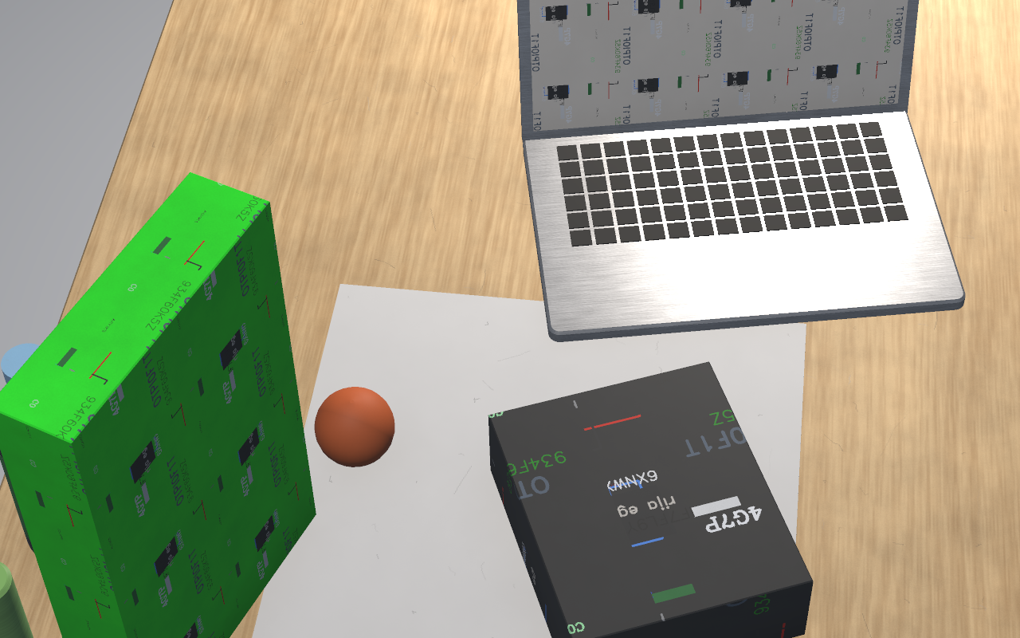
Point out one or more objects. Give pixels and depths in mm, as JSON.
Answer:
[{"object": "laptop", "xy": [726, 165], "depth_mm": 1651}, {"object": "ball", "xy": [355, 427], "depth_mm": 1433}]

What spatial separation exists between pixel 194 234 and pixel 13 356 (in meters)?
0.192

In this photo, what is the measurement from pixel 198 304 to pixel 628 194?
0.538 m

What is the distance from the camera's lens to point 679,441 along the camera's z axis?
4.602 ft

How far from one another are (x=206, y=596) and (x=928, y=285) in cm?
59.9

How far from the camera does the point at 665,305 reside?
5.098 feet

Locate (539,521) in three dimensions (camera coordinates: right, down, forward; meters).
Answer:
(0.019, 0.133, 1.361)

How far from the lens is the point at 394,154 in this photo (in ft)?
5.525

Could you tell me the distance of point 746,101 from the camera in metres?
1.669

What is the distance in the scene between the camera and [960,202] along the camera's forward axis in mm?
1637

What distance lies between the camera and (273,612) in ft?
4.572

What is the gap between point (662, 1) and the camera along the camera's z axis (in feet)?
5.265

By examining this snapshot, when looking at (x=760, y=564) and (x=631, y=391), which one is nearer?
(x=760, y=564)

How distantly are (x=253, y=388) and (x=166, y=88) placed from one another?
53.6cm

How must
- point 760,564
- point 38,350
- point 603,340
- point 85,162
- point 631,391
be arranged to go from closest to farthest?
point 38,350 < point 760,564 < point 631,391 < point 603,340 < point 85,162

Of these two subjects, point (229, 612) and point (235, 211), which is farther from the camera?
point (229, 612)

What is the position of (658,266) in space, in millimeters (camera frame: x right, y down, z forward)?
(114, -40, 1580)

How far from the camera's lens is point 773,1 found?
1.613 m
